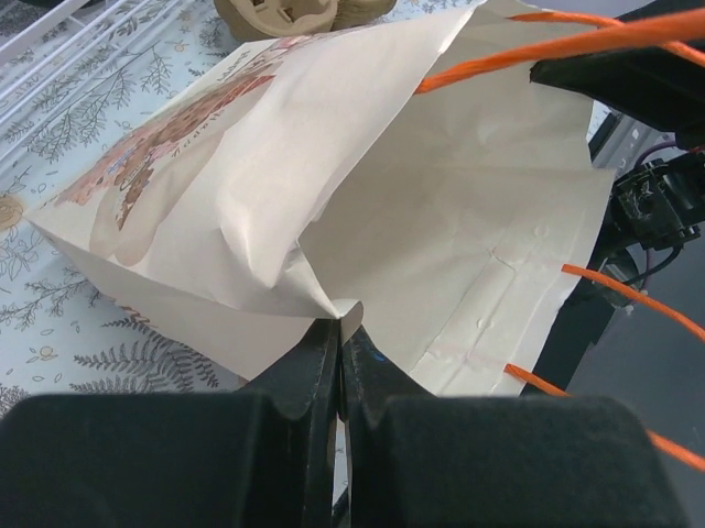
need distance the spot at pixel x=473, y=303 to the spot at pixel x=560, y=113
(in inches) No need to be exact.
Answer:
4 inches
Hey, which is nearer the camera, the spot at pixel x=560, y=113 or the spot at pixel x=21, y=210?
Answer:
the spot at pixel x=560, y=113
How far into the scene is the spot at pixel x=481, y=498, counting from the camera in inches? No need to be exact.
Answer:
1 inch
What's the camera's distance to the spot at pixel x=32, y=208 in inches? No need to be exact.
Answer:
13 inches
What is the depth value of the spot at pixel x=473, y=303 in inches? No need to be exact.
Answer:
10 inches
